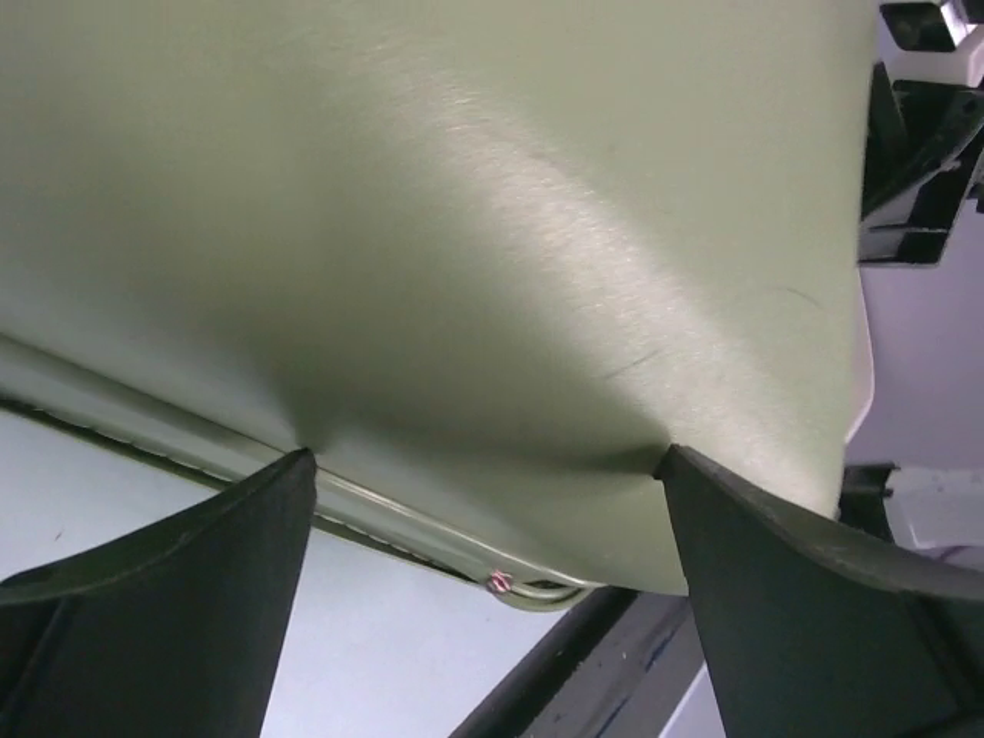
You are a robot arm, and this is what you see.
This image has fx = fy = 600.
how far ahead of the gripper tips is the shell located at (463, 231) along its axis
Answer: 19 millimetres
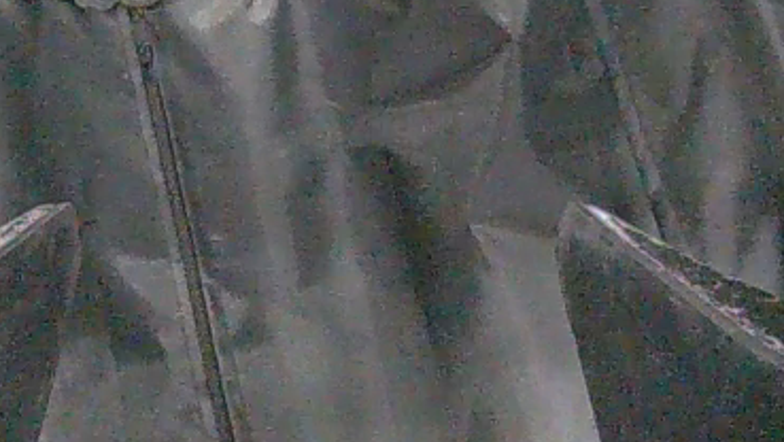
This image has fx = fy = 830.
how far ahead of the gripper tips is the zip located at (185, 249) along its axis
(A) 133 millimetres
(B) 82 millimetres
Answer: (B) 82 millimetres
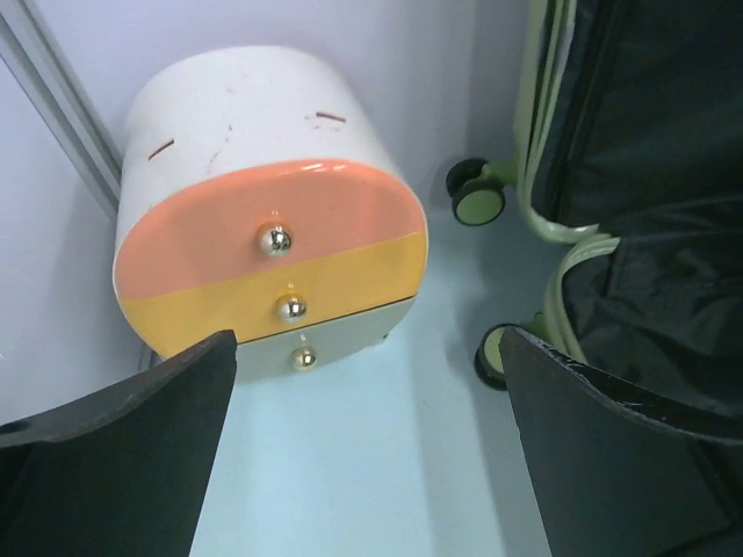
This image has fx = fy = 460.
how far ahead of the gripper tips is the small shiny knob located at (276, 241) along its axis
(A) 115 millimetres
(B) 183 millimetres
Answer: (A) 115 millimetres
